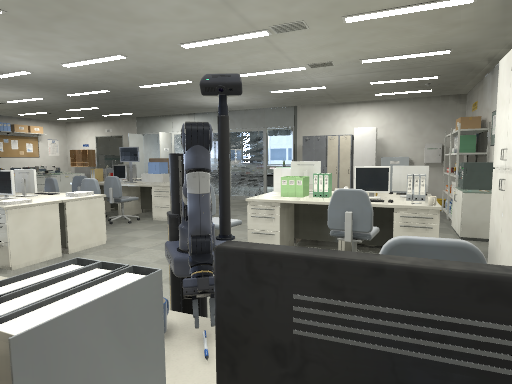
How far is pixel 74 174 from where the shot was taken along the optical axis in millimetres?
9868

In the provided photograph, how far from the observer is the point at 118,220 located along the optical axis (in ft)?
22.64

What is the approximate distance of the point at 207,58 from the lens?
193.93 inches

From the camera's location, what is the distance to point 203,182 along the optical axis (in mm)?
1040

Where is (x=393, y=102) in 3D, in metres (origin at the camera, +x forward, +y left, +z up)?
(8.385, -3.402, 2.214)

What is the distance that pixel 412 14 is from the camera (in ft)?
11.40

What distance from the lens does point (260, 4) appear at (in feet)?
10.58

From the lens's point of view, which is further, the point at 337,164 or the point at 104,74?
the point at 337,164

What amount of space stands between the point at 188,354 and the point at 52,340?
1.721ft

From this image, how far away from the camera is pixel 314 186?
437.2cm

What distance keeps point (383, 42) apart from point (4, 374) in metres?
4.84

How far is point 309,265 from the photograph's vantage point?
0.32 m

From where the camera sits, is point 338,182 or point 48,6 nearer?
point 48,6

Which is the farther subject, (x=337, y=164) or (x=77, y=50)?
(x=337, y=164)

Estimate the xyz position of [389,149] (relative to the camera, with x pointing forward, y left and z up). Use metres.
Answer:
(8.518, -3.355, 1.068)

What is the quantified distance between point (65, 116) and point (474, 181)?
11601 millimetres

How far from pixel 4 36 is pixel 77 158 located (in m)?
9.15

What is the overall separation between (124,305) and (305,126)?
30.000ft

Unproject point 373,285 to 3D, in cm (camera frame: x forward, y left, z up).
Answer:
(30.2, -10.5, -8.3)

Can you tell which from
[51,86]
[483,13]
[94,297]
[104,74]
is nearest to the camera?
[94,297]

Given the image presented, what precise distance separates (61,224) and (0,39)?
7.720ft

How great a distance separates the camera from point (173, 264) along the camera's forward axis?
1.26m

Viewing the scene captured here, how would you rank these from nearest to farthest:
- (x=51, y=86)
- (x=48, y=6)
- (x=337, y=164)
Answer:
(x=48, y=6) → (x=51, y=86) → (x=337, y=164)
